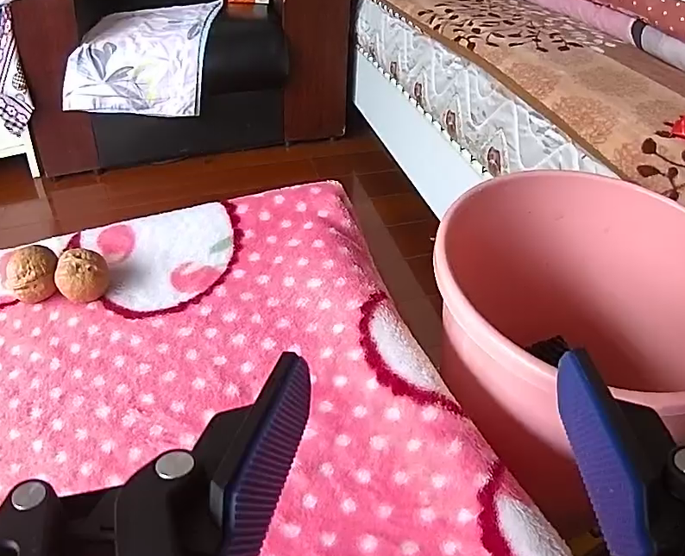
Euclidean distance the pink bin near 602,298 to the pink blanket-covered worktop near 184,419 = 34.5 centimetres
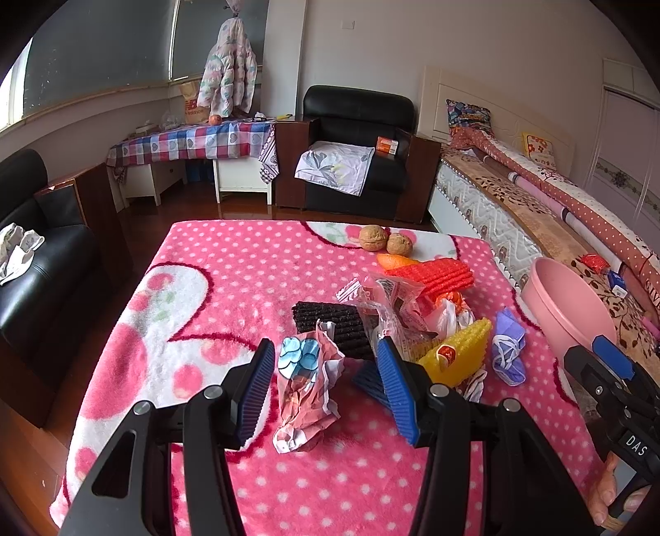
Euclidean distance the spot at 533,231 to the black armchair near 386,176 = 88.7 centimetres
